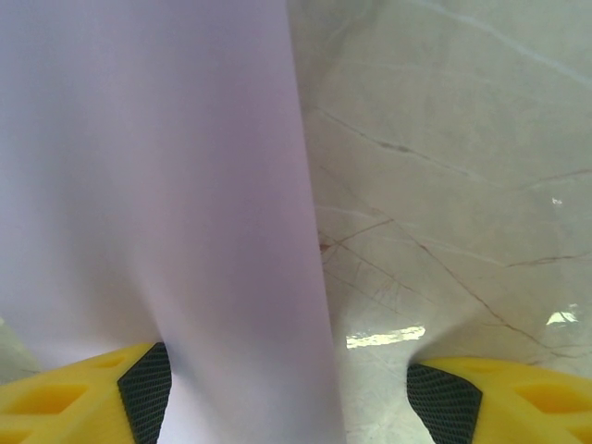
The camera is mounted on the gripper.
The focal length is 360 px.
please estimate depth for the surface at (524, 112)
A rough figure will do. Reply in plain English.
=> 0.05 metres, roughly.
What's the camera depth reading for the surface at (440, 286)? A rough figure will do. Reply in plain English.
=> I'd say 0.06 metres.
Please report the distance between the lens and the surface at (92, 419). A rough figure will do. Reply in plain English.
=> Estimated at 0.06 metres.
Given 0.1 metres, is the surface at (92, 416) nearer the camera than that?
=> yes
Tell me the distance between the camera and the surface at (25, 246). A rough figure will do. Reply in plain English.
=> Roughly 0.07 metres.
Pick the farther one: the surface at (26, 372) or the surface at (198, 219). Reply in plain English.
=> The surface at (26, 372) is further.
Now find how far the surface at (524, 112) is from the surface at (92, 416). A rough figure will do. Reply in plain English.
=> They're about 0.08 metres apart.
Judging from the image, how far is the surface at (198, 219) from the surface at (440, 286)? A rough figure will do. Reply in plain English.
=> Straight line: 0.04 metres.
